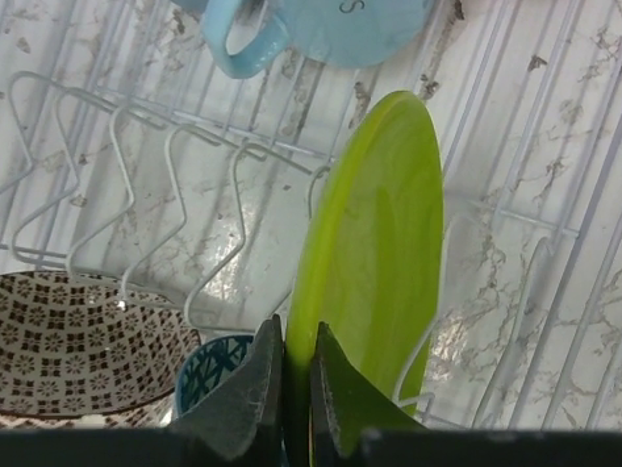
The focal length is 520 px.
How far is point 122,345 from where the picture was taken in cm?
27.3

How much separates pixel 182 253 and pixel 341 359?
0.687 feet

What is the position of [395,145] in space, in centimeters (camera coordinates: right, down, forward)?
(3.0, -3.1, 18.4)

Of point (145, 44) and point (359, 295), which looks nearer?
point (359, 295)

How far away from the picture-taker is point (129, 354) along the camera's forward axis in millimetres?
271

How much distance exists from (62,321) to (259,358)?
0.201m

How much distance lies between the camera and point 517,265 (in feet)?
0.904

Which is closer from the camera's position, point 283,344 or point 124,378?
point 283,344

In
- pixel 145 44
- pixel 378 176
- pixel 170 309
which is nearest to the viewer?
pixel 378 176

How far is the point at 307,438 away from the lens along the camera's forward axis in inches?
4.26

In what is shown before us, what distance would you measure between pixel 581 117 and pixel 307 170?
0.488 feet

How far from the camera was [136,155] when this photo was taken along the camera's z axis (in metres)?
0.308

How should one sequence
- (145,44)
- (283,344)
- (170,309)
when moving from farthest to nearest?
1. (145,44)
2. (170,309)
3. (283,344)

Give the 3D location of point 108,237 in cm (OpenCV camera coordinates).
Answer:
(-12.2, 0.2, 30.8)

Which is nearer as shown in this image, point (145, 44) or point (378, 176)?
point (378, 176)

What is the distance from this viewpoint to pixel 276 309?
0.959 ft

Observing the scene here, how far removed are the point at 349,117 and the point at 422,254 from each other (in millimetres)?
100

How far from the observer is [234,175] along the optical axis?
298 millimetres

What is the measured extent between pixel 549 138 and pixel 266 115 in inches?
6.09

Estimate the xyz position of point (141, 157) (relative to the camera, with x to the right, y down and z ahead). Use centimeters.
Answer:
(-10.1, -4.5, 30.7)

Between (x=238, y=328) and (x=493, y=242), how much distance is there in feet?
0.491

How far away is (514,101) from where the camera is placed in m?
0.280

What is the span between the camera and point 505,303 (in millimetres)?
275
